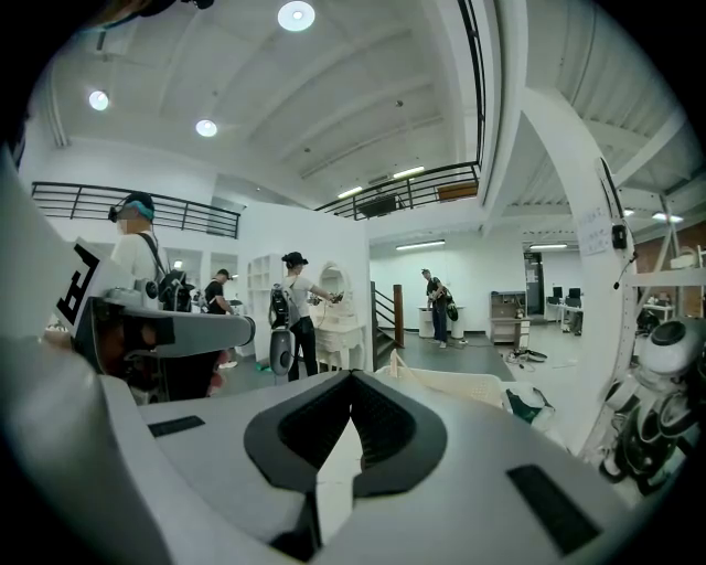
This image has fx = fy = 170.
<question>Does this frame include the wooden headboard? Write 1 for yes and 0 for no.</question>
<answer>0</answer>
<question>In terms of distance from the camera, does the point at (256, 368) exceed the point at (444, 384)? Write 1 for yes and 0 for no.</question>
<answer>1</answer>
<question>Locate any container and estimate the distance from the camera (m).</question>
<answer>(469, 386), 0.40 metres</answer>
